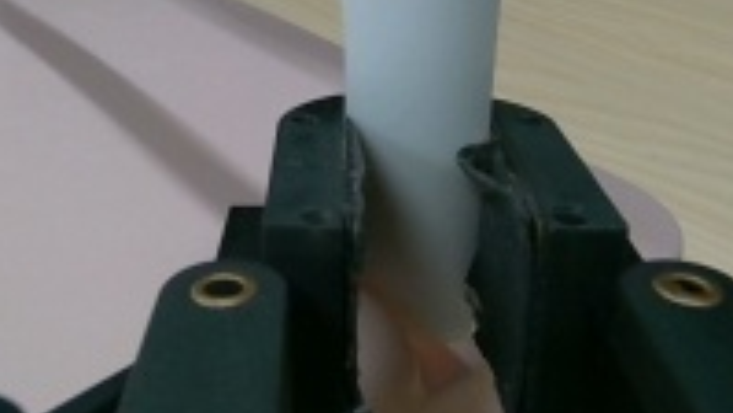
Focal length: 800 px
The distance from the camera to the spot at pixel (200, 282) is 0.072 metres.
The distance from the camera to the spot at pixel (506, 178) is 0.085 metres.
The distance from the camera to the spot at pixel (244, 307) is 0.068 metres.
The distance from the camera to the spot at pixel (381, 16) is 0.086 metres.
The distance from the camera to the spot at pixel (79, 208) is 0.130 metres.
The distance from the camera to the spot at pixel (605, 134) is 0.391 metres.
